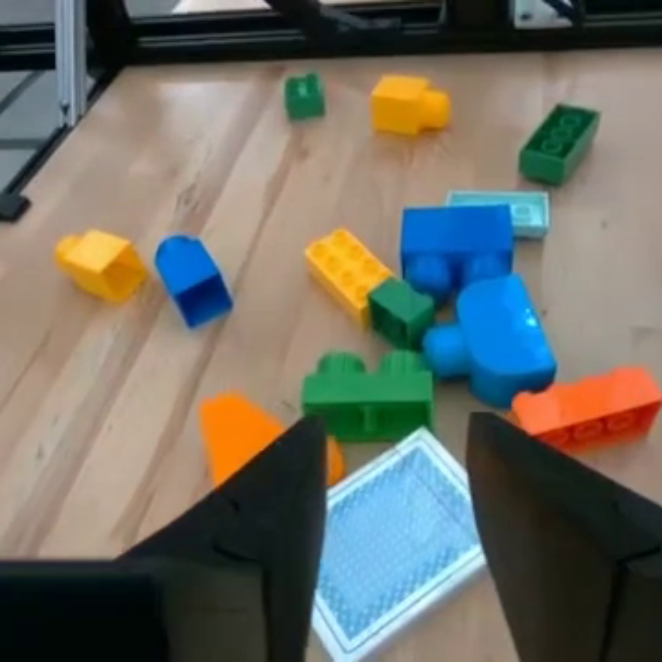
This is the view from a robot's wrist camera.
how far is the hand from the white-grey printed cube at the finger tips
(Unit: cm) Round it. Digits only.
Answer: 16
